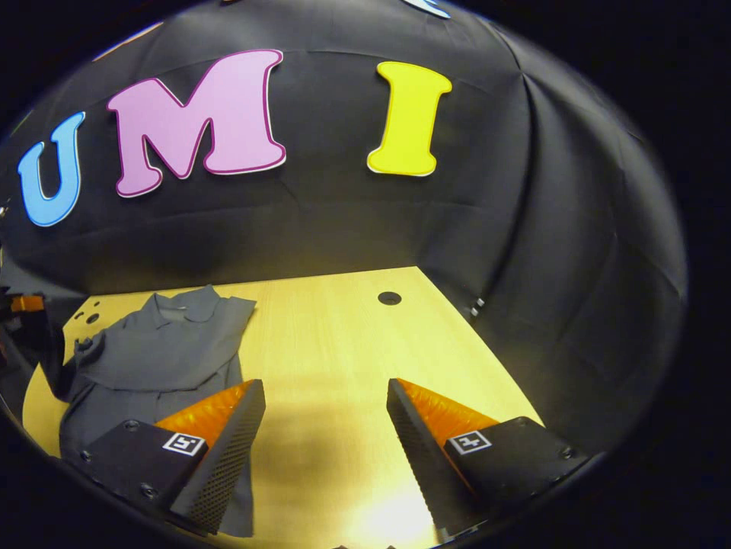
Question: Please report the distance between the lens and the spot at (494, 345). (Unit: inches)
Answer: 27.3 in

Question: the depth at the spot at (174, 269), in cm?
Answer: 46.7 cm

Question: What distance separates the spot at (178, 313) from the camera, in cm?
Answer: 43.1 cm

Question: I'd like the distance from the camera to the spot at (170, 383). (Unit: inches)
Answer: 10.4 in

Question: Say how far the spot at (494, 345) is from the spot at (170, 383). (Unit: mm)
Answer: 856 mm

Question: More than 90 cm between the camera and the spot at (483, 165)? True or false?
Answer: false

